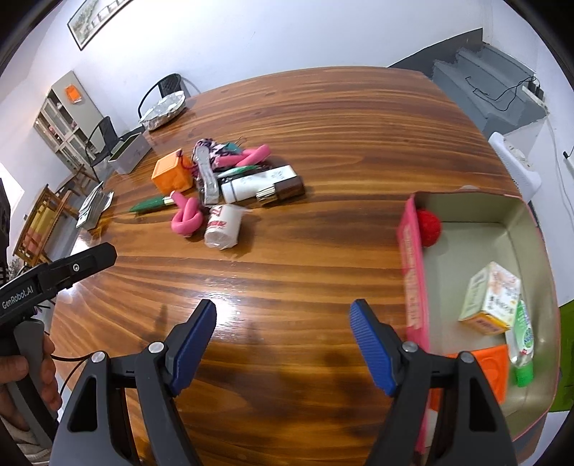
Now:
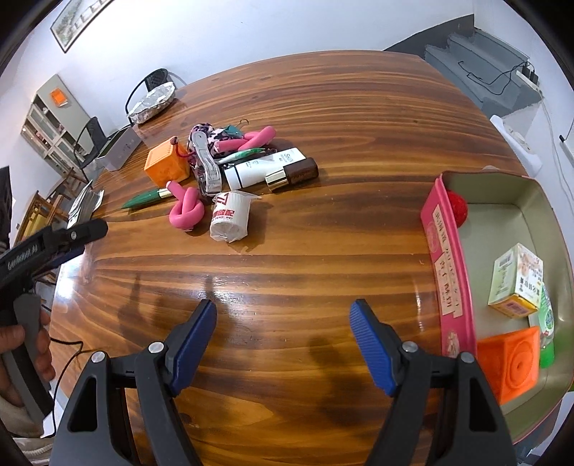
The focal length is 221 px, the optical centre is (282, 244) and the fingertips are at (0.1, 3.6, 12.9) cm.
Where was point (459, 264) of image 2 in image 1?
[421, 279]
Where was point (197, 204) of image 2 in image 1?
[196, 213]
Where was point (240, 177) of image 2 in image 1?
[235, 192]
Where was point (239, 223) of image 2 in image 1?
[229, 233]
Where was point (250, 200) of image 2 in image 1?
[241, 213]
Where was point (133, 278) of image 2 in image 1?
[135, 276]
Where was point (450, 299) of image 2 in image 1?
[414, 312]
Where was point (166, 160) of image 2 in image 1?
[171, 171]
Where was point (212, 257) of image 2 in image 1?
[206, 262]
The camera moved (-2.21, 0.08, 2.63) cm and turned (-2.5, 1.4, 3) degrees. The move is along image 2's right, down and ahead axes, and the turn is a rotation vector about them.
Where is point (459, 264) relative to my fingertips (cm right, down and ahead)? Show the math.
In image 1: (421, 279)
Lens distortion: too large to triangulate
Depth ≈ 11.6 cm
Right of the camera ≈ 12.3 cm
Down from the camera ≈ 1.4 cm
From the fingertips = (right, down, depth) - fingertips = (12.3, 1.4, 11.6) - (0.1, 3.6, 12.9) = (12.2, -2.2, -1.3) cm
Between the fingers? no
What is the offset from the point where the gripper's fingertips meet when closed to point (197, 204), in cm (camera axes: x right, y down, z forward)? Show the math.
In image 1: (196, 213)
Lens distortion: small
Corrected for the turn = (196, 213) rotated by (2.5, -1.4, -3) degrees = (187, 208)
Disparity in x = 187 - 197 = -10 px
Pixels from centre = 187 - 282 = -95 px
Depth = (focal length * move right - pixels from centre * move ahead) / disparity = (221 * (-2.21) - (-95) * 2.63) / (-10) = (-488.41 - (-249.85)) / (-10) = -238.56 / (-10) = 23.9 cm
Right of the camera ≈ -9.8 cm
Down from the camera ≈ -4.6 cm
From the fingertips = (right, down, depth) - fingertips = (-9.8, -4.6, 23.9) - (0.1, 3.6, 12.9) = (-9.9, -8.2, 11.0) cm
Between the fingers? no
